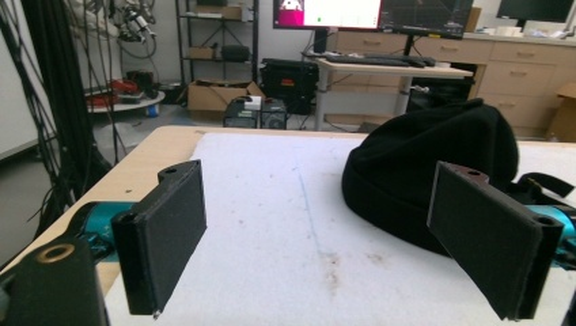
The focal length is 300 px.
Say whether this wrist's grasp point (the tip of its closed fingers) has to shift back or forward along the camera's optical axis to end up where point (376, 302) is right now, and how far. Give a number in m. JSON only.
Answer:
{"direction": "forward", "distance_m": 0.072}

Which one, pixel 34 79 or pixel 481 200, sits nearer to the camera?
pixel 481 200

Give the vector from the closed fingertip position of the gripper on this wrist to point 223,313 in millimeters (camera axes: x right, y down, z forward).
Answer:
(-48, 81, 59)

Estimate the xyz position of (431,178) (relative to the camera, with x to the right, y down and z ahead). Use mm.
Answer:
(116, 13, 238)

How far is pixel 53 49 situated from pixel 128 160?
832mm

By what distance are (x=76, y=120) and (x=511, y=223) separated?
1.231 metres

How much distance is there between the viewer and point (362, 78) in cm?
254.2

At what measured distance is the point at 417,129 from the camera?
28.8cm

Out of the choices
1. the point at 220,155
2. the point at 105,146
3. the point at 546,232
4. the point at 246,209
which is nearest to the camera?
the point at 546,232

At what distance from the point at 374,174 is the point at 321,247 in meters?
0.082

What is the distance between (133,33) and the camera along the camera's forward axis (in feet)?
8.029

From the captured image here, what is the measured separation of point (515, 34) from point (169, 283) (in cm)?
338.6

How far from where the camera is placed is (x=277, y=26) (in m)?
1.630

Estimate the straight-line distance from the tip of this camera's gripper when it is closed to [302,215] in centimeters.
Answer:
15.8

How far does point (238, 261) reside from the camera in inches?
8.28

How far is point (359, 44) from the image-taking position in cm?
248.2

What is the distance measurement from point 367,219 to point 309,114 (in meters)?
2.755

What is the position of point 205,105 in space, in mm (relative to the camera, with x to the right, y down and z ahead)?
(-704, -493, 2520)

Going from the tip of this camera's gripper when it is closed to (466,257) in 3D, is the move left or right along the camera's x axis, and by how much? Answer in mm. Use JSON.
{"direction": "right", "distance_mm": 43}

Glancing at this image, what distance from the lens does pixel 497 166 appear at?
10.07 inches

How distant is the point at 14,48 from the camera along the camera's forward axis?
0.754 m

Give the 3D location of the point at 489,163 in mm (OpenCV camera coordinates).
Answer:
(152, 1, 221)

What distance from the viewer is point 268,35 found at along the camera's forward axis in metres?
3.019

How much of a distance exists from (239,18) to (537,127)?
298.4cm

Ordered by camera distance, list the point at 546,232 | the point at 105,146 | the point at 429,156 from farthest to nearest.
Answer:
1. the point at 105,146
2. the point at 429,156
3. the point at 546,232

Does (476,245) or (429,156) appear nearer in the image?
(476,245)

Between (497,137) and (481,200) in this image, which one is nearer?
(481,200)
